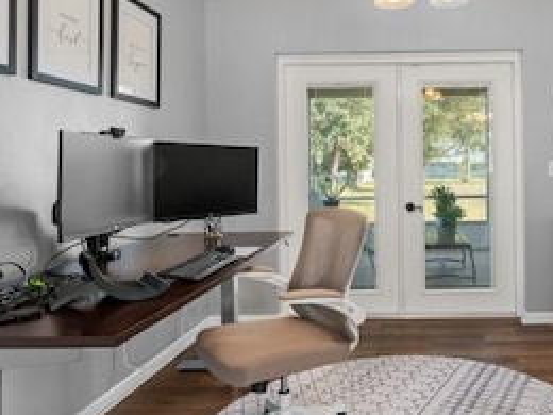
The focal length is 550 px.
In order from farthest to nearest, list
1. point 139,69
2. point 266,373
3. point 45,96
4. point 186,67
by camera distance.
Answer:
point 186,67
point 139,69
point 45,96
point 266,373

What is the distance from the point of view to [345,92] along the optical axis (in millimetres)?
4199

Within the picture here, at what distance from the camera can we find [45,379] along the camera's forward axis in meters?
2.75

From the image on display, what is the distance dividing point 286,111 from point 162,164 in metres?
1.59

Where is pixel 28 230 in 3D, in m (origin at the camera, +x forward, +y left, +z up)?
(2.59, 0.93, -0.07)

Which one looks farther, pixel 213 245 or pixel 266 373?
pixel 213 245

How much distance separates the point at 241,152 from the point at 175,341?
132 centimetres

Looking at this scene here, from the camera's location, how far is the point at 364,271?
4.34 meters

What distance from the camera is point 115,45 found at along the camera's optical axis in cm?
316

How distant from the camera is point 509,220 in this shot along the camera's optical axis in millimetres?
3971

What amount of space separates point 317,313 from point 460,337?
176cm

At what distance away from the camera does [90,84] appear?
294 cm

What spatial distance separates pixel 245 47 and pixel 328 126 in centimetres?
86

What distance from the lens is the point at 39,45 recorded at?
2.57 metres

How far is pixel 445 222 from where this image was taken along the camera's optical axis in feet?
13.5

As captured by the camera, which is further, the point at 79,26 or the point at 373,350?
the point at 373,350

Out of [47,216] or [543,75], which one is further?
[543,75]

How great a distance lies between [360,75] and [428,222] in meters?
1.26

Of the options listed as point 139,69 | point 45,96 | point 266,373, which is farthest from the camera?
point 139,69

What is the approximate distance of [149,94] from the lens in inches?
139

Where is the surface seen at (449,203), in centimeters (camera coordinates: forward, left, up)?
(408, -136, 3)

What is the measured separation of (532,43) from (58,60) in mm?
3034

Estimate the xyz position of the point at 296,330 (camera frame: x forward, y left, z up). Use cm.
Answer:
(249, -12, -52)
